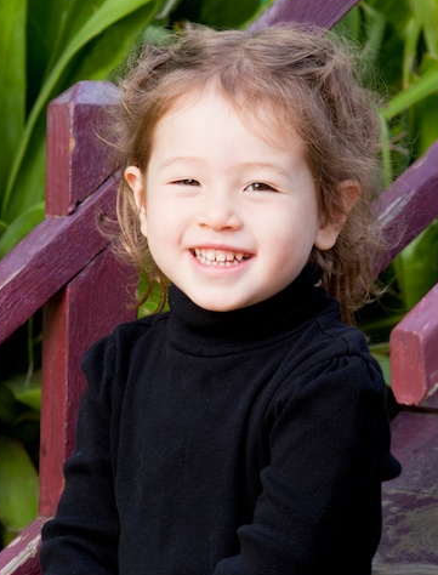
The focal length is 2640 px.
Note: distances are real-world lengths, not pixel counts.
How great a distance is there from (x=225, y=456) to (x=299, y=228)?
12.8 inches

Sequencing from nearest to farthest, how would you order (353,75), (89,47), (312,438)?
(312,438) → (353,75) → (89,47)

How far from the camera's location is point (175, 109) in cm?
370

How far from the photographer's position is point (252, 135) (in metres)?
3.55

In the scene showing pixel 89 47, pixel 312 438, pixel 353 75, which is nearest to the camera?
pixel 312 438

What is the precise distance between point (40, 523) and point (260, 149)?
1056 mm

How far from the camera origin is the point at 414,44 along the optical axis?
264 inches

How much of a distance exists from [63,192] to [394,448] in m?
1.40

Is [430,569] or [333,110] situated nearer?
[333,110]

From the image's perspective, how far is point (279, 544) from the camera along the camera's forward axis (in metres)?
3.32

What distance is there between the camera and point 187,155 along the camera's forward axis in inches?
141

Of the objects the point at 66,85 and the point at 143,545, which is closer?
the point at 143,545

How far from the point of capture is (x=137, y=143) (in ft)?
12.9

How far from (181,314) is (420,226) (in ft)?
4.32

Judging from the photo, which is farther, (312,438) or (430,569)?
(430,569)

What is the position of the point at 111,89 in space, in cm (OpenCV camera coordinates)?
(-18, -32, 431)

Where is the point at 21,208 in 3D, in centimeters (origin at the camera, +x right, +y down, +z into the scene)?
(-43, -17, 573)

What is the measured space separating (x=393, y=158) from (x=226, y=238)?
2872 mm

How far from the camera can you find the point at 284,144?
3.59 m

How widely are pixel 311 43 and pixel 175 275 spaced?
452 millimetres

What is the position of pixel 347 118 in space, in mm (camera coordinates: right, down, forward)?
(188, -247, 3859)

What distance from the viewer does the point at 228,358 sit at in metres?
3.64

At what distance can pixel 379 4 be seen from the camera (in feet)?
23.0
